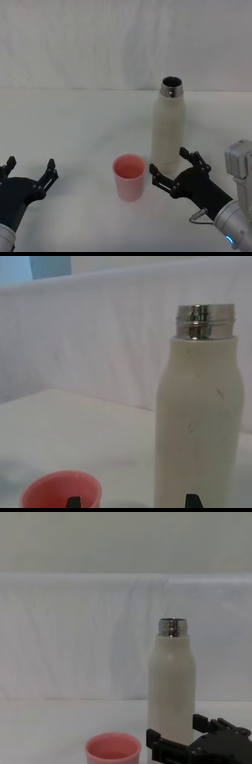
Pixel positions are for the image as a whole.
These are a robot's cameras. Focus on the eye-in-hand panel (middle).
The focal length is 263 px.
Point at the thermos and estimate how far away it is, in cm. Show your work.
Pixel: (199, 429)
Edge pixels: (155, 431), (239, 435)
Span in pixels = √((239 - 155)² + (435 - 431)²) = 84 px
True span ≈ 5.9 cm
Depth = focal length · true span / span in pixels = 263 · 5.9 / 84 = 18.5 cm
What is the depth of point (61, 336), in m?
0.689
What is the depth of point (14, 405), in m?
0.696
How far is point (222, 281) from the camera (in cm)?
42.1
